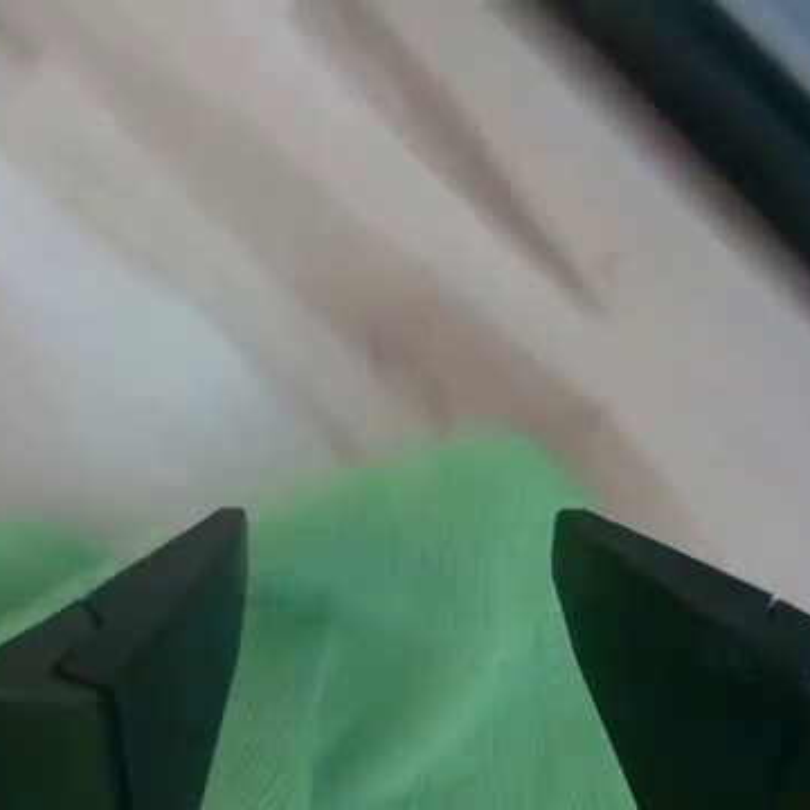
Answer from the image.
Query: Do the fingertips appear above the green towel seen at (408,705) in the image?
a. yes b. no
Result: a
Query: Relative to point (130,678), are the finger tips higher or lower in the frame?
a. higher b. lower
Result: a
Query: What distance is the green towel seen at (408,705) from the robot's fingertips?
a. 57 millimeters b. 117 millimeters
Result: a
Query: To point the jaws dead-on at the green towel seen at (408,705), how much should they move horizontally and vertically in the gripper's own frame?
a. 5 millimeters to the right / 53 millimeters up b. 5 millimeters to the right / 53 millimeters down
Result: b
